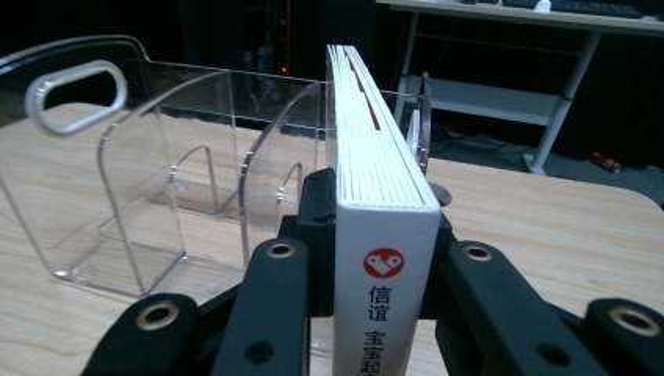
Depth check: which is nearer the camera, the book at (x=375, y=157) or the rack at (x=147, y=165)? the book
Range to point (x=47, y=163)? 22.5 cm
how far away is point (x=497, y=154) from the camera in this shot 189.2 cm
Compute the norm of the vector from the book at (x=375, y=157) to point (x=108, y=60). 26.3 cm
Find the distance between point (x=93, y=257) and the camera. 26.5 cm
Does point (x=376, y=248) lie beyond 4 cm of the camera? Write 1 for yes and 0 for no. 1
